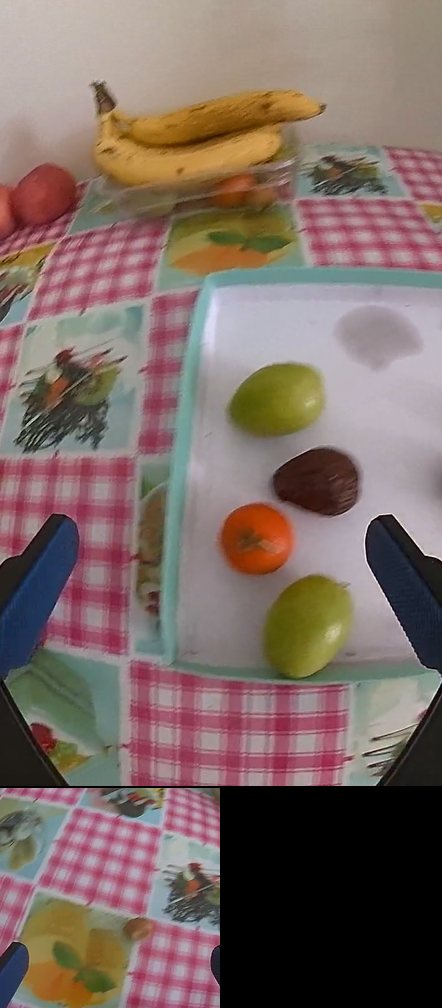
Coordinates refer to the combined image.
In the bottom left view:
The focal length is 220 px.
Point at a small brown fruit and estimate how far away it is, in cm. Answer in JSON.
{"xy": [138, 928], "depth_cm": 20.2}
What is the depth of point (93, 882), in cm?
23.9
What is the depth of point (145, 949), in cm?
21.2
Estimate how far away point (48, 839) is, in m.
0.257
